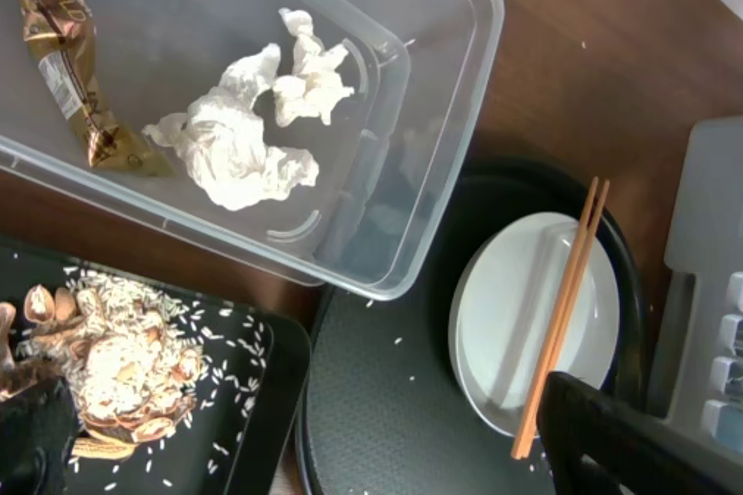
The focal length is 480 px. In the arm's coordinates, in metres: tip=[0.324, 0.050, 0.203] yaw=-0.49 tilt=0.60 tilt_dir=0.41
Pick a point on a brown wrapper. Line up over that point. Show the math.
Brown wrapper: at (56, 15)
Going straight down, the gripper lands at: (172, 287)
Gap right in the image ≈ -0.062 m
Gap up in the image ≈ 0.140 m
Image right, in the arm's axes = (cos(yaw), sin(yaw)) = (cos(-0.49), sin(-0.49)) = (0.882, -0.471)
Image up, in the arm's axes = (-sin(yaw), cos(yaw)) = (0.471, 0.882)
Move = gap right * image right + gap up * image up = -0.062 * (0.882, -0.471) + 0.140 * (0.471, 0.882) = (0.011, 0.153) m
Goal = tip + move = (0.324, 0.050) + (0.011, 0.153) = (0.335, 0.203) m
Distance to move = sqrt(0.011^2 + 0.153^2) = 0.153 m
Lined up before the move (within 0.02 m)? 0.153 >= 0.02, so no
